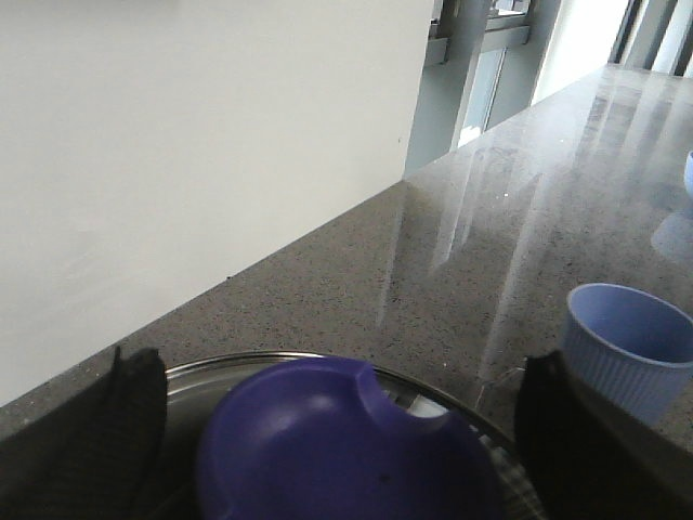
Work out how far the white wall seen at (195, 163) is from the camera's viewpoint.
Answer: roughly 41.8 centimeters
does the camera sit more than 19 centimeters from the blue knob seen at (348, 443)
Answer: nope
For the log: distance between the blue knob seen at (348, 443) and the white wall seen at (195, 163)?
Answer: roughly 33.4 centimeters
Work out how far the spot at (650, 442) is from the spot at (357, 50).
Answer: roughly 53.9 centimeters
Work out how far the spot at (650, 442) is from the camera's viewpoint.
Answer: roughly 7.8 centimeters
